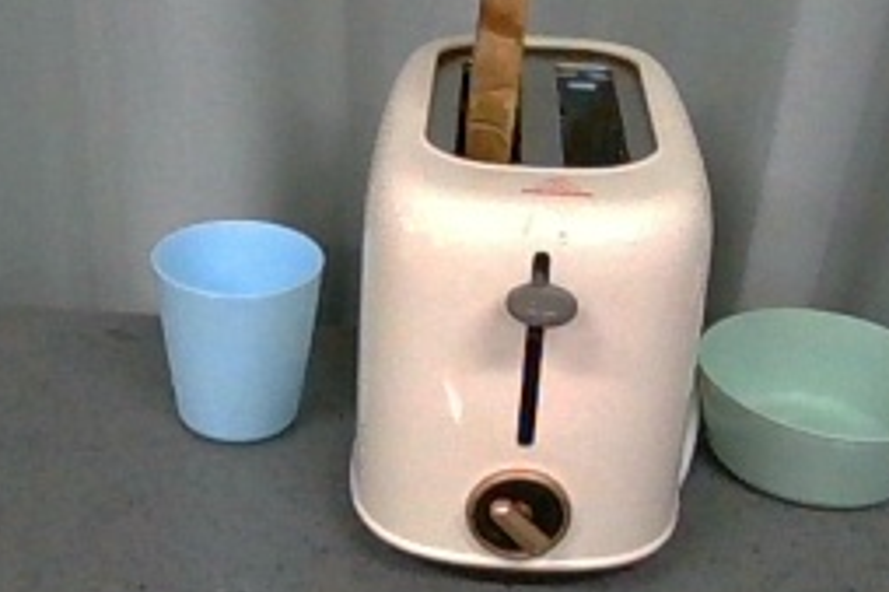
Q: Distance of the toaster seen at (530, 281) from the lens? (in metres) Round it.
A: It's roughly 0.49 metres from the lens.
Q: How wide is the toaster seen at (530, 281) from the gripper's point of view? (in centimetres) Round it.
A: Probably around 13 centimetres.
